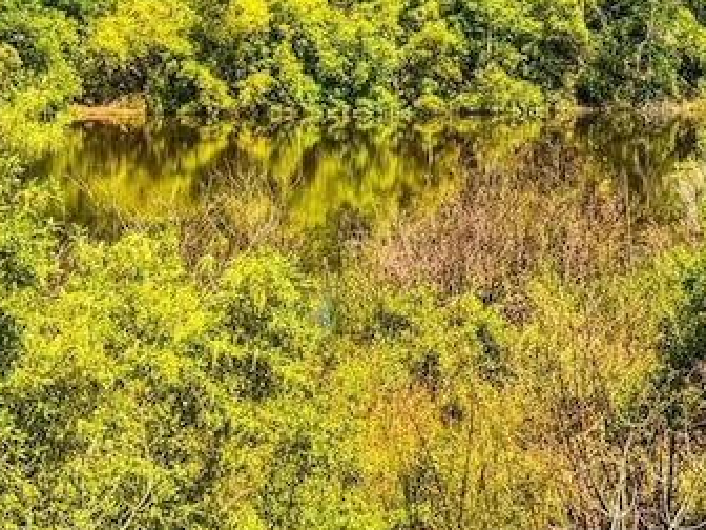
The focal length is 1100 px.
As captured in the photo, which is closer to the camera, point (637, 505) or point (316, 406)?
point (316, 406)

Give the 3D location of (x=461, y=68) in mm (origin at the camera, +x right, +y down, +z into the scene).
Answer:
(3128, -5688, 31528)

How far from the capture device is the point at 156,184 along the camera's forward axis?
18.4m

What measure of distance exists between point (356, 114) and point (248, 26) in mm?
3680

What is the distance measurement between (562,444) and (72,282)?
4218 mm

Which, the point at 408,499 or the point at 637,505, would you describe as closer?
the point at 637,505

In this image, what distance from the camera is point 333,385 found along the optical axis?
24.7 feet

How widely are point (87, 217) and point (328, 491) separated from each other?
11.0 meters

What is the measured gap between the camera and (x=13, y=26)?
2743cm

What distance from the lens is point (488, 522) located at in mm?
7466

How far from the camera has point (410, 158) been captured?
22.5 m

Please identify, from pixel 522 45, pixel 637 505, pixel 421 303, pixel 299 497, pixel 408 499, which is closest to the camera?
pixel 299 497

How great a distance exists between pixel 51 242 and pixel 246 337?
0.95m

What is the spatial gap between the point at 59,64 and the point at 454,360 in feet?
65.4

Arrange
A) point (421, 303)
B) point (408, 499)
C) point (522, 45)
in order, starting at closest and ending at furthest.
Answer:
point (408, 499), point (421, 303), point (522, 45)

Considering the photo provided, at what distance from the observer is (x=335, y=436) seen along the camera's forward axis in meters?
5.24

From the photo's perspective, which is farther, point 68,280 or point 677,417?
point 677,417

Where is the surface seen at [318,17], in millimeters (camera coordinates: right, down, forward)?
(-955, -6778, 30063)

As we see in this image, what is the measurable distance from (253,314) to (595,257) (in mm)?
8112

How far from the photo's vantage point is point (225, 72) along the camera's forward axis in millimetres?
29343

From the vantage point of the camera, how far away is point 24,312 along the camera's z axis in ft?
15.1

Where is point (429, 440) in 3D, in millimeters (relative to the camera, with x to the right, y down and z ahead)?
(604, 1366, 8699)

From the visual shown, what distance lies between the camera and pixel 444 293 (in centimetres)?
1191
